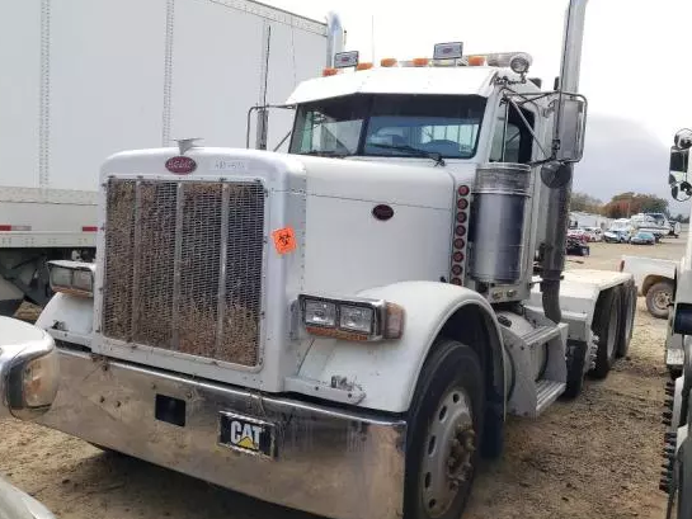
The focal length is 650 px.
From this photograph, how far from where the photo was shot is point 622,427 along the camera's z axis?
568 centimetres

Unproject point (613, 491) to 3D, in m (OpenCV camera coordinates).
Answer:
(1.79, 1.55, 4.31)

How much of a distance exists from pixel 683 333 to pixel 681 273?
198cm

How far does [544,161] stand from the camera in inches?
170

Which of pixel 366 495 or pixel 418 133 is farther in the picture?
pixel 418 133

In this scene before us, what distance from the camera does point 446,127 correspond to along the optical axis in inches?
176

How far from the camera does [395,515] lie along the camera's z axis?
9.32 ft

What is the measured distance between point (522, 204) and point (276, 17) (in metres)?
5.64

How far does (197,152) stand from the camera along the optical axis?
327 centimetres

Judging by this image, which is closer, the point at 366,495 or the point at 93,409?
the point at 366,495

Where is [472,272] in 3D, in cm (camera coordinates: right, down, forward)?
(84, 8, 428)

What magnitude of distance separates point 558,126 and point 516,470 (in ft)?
7.83

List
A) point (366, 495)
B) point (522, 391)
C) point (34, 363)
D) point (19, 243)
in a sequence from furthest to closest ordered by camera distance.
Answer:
point (19, 243) → point (522, 391) → point (366, 495) → point (34, 363)

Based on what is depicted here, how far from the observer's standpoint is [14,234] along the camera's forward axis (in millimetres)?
6772

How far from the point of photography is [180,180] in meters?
3.29

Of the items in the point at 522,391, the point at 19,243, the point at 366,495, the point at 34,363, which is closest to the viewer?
the point at 34,363

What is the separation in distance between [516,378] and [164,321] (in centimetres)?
231

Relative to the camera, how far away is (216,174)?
3182mm

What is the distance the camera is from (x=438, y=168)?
427 cm

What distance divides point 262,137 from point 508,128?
6.73 ft

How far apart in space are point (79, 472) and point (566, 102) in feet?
13.0

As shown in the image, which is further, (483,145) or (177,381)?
(483,145)

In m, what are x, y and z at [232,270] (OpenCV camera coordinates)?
(-0.54, 0.05, 3.15)
